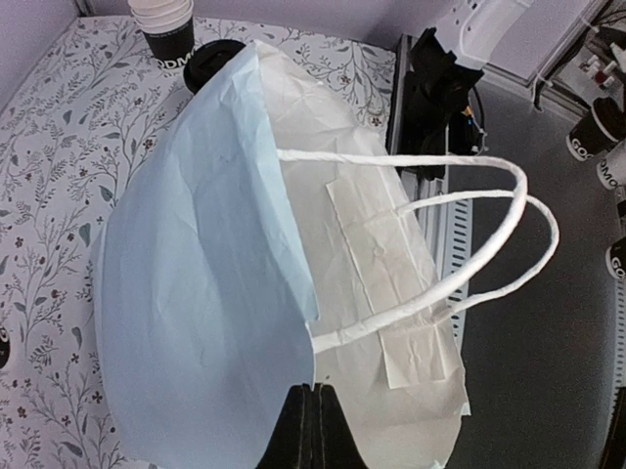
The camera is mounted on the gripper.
At what distance from the camera does the spot at column 502, row 388 appear (cm)? Answer: 34.2 cm.
Camera-to-spot at column 261, row 201 range (cm)? Answer: 11.8 cm.
Camera distance of the spot at column 185, row 377 (cm)? Answer: 14.3 cm.
Estimate depth: the spot at column 446, row 133. Answer in cm. Answer: 45.8 cm.
Pick the farther one: the spot at column 83, row 395 or the spot at column 194, row 354. Answer: The spot at column 83, row 395.
Estimate how far from the lens the spot at column 211, row 362 is. Answer in cm. Answer: 13.3 cm.
How much is the distance from the spot at column 83, row 395 to the spot at column 211, row 362 (cm)? Answer: 31.2 cm.
